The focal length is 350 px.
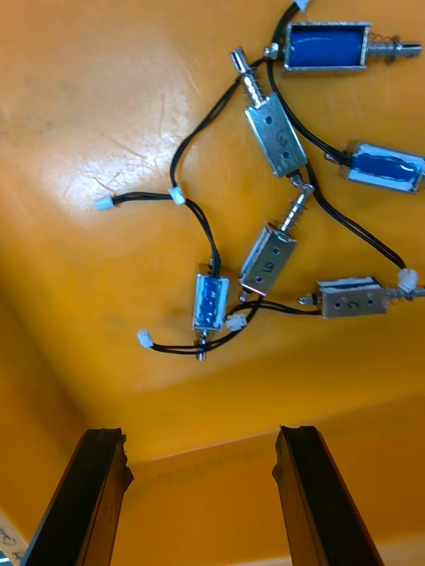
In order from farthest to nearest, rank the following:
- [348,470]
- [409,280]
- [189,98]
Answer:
1. [348,470]
2. [189,98]
3. [409,280]

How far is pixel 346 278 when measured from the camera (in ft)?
0.56

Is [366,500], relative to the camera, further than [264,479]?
No

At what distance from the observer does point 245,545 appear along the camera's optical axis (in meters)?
0.16

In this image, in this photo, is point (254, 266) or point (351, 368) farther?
point (351, 368)

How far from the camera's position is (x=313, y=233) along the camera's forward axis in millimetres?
164

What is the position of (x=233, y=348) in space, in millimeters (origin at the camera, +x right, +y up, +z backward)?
(16, -41, -190)

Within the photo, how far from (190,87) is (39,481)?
20.7cm

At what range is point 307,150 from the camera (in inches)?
5.95

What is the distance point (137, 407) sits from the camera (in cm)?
20.9

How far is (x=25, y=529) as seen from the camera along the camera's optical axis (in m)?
0.17

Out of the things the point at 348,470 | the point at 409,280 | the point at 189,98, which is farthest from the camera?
the point at 348,470

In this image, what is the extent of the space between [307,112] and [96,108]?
9.2cm

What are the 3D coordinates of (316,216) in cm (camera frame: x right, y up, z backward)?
(5.2, 2.7, -16.2)

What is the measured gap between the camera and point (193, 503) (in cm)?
18.8

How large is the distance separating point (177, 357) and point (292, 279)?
77mm

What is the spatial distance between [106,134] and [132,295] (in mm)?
79

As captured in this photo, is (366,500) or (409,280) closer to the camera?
(409,280)

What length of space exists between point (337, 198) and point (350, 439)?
12.8cm

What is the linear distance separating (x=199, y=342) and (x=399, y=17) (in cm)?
16.3

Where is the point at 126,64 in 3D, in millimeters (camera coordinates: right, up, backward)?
(-33, 89, -146)

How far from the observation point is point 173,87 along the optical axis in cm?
14.7

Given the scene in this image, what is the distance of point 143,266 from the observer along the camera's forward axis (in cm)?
17.7
